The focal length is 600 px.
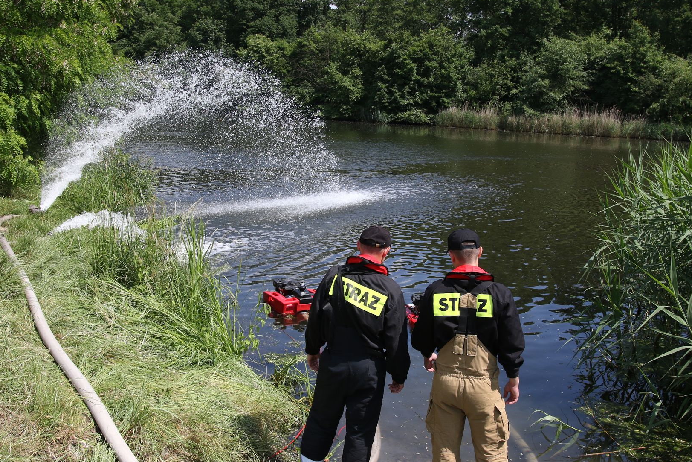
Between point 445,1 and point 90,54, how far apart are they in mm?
52480

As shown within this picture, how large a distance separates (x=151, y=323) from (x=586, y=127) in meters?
34.2

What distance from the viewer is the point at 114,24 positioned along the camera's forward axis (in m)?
15.8

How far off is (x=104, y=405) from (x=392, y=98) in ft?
146

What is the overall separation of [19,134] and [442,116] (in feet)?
110

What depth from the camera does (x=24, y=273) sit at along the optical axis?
6.37 m

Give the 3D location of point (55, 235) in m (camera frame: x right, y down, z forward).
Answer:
(-4.00, 0.07, 8.40)

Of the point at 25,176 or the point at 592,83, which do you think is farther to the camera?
the point at 592,83

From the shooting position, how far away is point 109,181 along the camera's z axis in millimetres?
11475

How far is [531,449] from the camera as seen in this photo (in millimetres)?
5243

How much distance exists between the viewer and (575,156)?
26.0m

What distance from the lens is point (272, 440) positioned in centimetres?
459

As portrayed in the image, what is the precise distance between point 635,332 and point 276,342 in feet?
13.1

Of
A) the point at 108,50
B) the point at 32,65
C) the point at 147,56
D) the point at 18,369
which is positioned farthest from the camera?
the point at 147,56

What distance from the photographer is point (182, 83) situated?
43185mm

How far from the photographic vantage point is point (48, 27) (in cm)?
1302

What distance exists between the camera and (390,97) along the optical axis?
47.0 metres

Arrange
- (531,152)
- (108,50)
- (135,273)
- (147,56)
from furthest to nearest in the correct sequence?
(147,56)
(531,152)
(108,50)
(135,273)

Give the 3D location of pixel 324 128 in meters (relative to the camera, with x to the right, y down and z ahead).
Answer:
(-1.38, -6.69, 39.65)

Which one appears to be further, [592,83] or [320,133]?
[592,83]

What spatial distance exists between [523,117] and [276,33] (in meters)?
36.2

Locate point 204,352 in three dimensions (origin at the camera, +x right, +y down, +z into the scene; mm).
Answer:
(-1372, 1177, 5889)

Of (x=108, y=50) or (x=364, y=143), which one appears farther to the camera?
(x=364, y=143)
